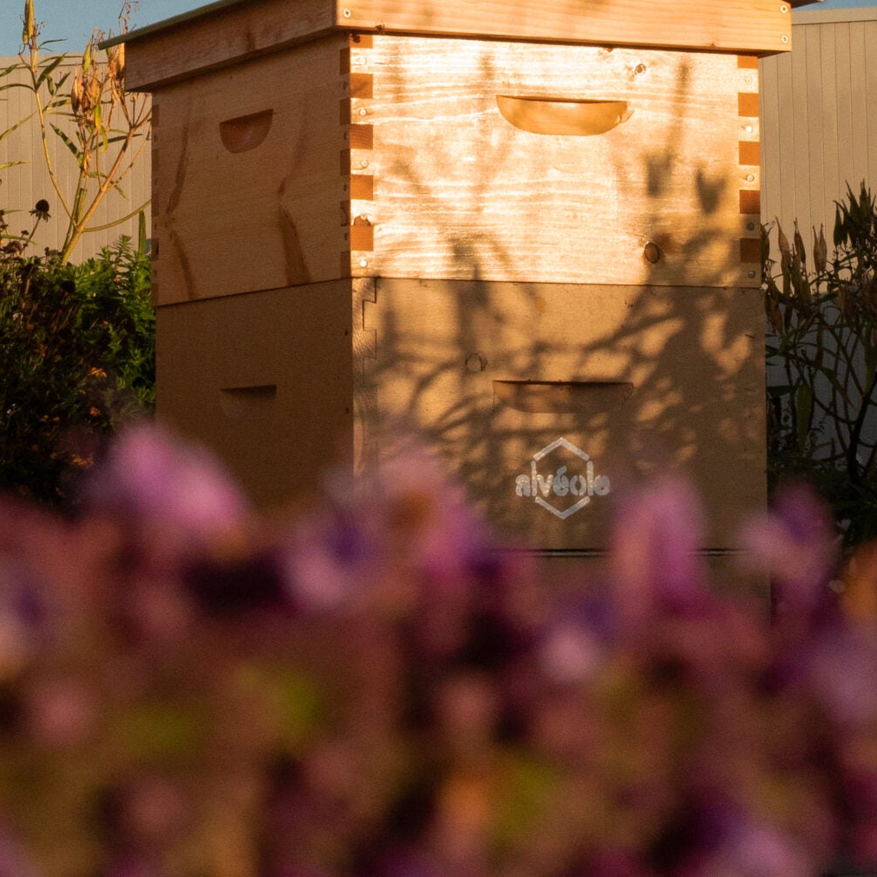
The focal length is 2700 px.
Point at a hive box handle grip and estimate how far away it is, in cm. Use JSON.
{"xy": [548, 391], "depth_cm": 264.5}
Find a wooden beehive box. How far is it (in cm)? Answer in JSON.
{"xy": [473, 212], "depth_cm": 260.1}
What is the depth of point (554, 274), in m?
2.62
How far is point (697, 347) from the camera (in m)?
2.66
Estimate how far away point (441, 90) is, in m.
2.59
